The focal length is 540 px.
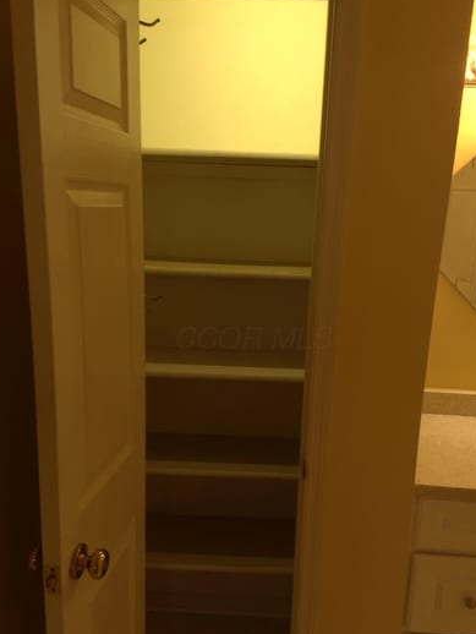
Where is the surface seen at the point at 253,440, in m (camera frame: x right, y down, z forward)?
(0.07, 0.49, 2.14)

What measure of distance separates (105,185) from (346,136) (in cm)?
50

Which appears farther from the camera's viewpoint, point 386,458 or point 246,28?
point 246,28

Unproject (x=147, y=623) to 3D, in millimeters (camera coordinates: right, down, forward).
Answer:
(-349, 1188, 2073)

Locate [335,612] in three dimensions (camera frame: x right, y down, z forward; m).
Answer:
(0.26, 0.79, 1.41)

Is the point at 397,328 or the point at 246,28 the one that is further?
the point at 246,28

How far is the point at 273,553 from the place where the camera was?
75.3 inches

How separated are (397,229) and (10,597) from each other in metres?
1.10

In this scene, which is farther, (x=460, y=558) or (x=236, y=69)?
(x=236, y=69)

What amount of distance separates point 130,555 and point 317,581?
1.57 ft

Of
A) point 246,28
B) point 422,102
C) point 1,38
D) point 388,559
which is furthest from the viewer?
point 246,28

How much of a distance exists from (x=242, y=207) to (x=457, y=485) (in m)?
1.20

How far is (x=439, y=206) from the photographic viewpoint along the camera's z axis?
1.18m

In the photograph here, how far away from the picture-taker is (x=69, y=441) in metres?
0.88

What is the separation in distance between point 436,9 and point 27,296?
99 cm

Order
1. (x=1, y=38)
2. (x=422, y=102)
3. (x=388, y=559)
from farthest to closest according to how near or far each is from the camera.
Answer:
(x=388, y=559) > (x=422, y=102) > (x=1, y=38)

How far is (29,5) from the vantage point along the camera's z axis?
2.38 feet

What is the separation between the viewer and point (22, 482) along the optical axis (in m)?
1.10

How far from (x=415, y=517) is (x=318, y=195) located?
89cm

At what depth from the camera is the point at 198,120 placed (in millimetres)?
2108

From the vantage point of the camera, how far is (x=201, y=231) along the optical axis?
2.07 meters

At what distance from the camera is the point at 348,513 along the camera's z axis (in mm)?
1347

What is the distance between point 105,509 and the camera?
41.9 inches
